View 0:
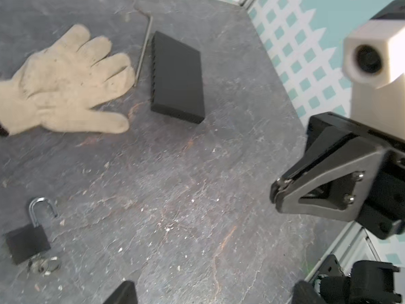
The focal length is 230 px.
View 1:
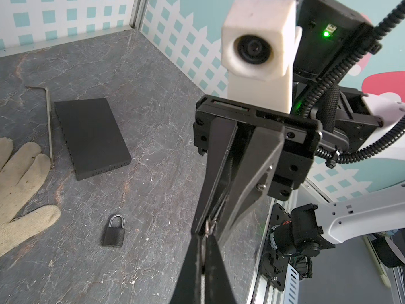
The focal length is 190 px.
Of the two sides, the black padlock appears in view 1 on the left.
